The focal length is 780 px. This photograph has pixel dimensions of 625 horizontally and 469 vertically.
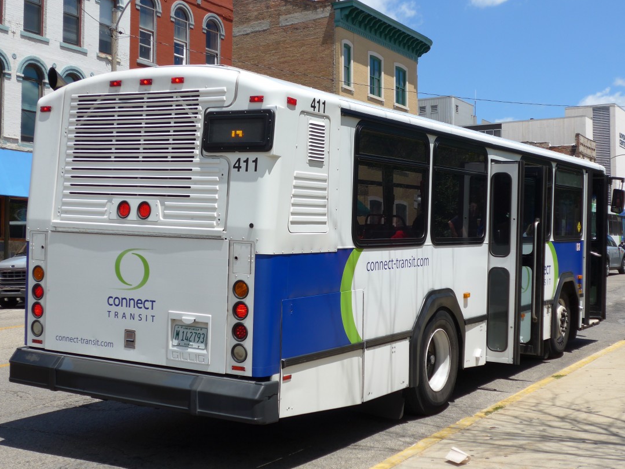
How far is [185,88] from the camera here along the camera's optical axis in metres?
5.77

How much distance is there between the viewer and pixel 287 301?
5.47 meters

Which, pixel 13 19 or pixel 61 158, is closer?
pixel 61 158

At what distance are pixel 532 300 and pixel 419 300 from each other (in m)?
2.75

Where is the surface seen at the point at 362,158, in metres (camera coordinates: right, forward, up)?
(0.41, 6.30, 0.62)

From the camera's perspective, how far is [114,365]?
230 inches

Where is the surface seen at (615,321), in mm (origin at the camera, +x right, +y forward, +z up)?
(6118, 15577, -1747)

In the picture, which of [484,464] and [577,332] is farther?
[577,332]

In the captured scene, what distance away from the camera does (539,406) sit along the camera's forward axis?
748cm

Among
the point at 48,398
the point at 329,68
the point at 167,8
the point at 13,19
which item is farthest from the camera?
the point at 329,68

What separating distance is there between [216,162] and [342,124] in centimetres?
111

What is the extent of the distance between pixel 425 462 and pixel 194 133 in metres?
2.95

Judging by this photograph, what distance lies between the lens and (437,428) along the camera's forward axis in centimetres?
706

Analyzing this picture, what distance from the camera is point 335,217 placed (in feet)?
19.7

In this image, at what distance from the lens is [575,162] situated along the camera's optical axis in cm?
1109

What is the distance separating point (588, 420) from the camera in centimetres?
697

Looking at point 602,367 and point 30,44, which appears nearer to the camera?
point 602,367

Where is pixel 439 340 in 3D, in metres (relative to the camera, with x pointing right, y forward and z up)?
(1.25, 7.63, -1.04)

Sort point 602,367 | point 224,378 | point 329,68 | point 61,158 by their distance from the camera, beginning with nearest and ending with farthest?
1. point 224,378
2. point 61,158
3. point 602,367
4. point 329,68

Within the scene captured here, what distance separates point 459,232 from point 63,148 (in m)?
3.96

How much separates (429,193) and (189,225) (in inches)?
103

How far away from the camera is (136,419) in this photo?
7.30 meters

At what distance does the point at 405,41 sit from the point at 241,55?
27.1 feet
